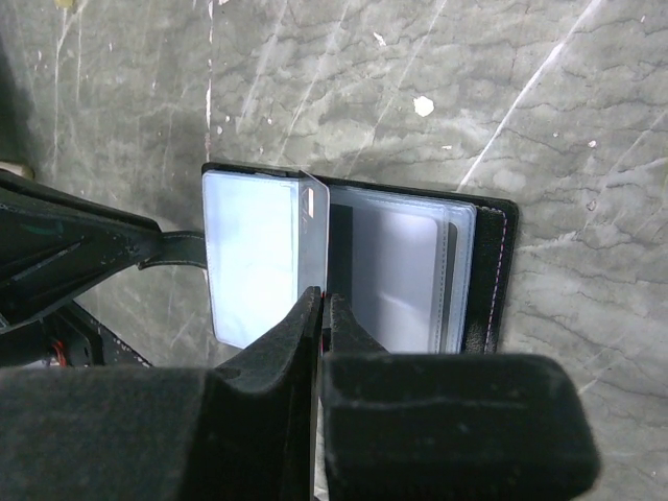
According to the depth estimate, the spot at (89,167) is 0.30 metres from the camera.
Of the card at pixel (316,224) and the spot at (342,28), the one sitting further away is the card at pixel (316,224).
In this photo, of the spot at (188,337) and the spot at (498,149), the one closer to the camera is the spot at (498,149).
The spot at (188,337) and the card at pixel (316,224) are 0.15 metres apart.
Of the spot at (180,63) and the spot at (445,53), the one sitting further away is the spot at (180,63).
